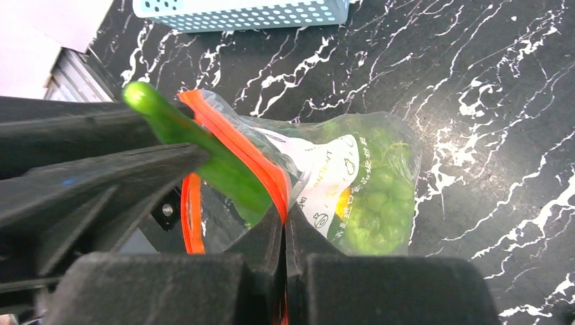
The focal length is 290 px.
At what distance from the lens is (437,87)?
33.8cm

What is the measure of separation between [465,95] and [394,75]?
0.266 feet

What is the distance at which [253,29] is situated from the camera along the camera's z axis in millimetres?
424

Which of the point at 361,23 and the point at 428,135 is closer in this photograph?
the point at 428,135

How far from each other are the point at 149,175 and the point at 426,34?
1.150 ft

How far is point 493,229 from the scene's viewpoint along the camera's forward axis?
1.054ft

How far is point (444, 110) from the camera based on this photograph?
336mm

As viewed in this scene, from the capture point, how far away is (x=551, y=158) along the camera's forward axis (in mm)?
301

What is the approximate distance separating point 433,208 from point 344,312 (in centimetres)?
35.5

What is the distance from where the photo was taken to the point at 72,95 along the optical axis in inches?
23.11

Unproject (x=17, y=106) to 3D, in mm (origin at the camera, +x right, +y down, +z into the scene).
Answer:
(-98, -21, 106)

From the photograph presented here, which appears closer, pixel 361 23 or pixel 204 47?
pixel 361 23

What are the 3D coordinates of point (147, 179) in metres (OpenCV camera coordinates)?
(-0.055, 0.005, 0.116)

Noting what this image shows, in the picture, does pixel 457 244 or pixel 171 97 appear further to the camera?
pixel 171 97

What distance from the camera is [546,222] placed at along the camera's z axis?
0.303 meters

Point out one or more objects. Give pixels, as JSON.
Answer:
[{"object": "bumpy light green vegetable", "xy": [376, 203]}]

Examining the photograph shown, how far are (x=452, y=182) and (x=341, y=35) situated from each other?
227mm

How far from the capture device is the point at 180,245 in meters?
0.486
